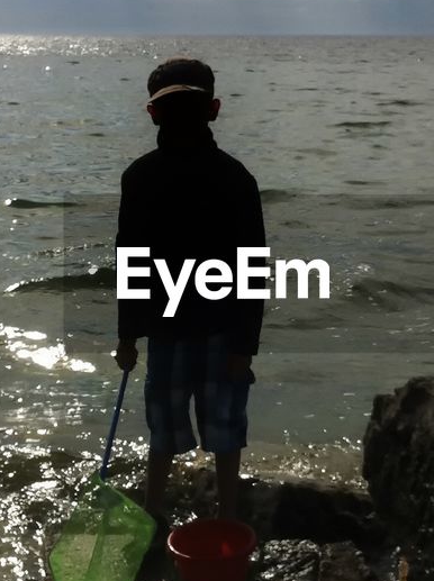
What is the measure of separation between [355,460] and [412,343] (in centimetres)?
294

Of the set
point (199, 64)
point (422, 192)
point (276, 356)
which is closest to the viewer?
point (199, 64)

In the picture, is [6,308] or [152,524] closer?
[152,524]

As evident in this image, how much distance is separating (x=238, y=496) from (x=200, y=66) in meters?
2.23

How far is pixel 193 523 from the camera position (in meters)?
4.57

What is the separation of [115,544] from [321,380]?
14.3 feet

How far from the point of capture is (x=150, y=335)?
499cm

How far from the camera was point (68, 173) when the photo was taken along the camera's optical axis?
22.4 metres

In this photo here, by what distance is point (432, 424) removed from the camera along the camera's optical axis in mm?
5266

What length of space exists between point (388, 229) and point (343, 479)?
8.73 meters

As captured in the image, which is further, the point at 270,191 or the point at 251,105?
the point at 251,105

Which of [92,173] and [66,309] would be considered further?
[92,173]

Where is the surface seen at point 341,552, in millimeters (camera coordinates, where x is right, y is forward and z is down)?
(555, 5050, 1168)

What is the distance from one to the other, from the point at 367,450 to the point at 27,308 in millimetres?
5894

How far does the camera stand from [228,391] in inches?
197

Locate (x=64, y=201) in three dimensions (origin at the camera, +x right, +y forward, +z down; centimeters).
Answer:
(-251, 1864, -147)

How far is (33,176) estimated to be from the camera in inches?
854

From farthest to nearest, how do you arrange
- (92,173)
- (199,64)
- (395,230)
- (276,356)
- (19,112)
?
(19,112)
(92,173)
(395,230)
(276,356)
(199,64)

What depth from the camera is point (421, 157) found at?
23.7 meters

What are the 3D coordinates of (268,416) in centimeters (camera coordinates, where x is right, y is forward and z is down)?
(37, 823, 92)

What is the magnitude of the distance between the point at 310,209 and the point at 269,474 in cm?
1109

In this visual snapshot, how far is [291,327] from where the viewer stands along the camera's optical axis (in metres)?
10.5

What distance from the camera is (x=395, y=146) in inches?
1016
